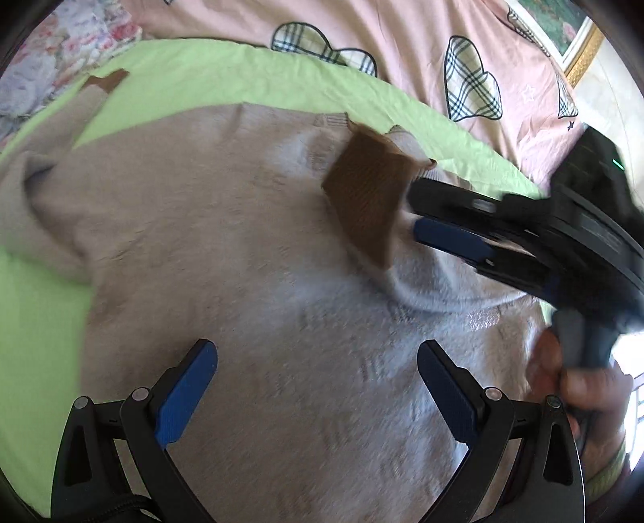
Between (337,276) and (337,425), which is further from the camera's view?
(337,276)

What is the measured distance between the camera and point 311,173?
195mm

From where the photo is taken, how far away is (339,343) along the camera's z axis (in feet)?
0.473

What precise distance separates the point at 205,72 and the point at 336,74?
0.671ft

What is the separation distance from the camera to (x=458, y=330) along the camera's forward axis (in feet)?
0.628

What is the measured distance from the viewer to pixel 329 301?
0.495ft

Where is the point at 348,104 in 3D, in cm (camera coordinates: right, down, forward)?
(4.3, -23.0, 28.7)

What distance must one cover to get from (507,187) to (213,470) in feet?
2.117

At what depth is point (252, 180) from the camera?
6.51 inches

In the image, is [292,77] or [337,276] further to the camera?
[292,77]

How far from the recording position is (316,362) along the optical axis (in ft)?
0.438

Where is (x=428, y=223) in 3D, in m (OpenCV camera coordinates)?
(0.074, -0.031, 0.153)

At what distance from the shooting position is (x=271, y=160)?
18.2 centimetres

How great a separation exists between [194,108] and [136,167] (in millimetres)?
91

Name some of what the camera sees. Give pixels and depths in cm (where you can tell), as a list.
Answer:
- small beige knit sweater [226, 241]: 13.2 cm
- green sheet [226, 69]: 22.9 cm
- brown cuff [368, 197]

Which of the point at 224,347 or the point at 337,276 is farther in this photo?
the point at 337,276

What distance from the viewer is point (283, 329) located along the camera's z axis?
0.435 ft

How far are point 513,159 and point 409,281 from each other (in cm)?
60.9
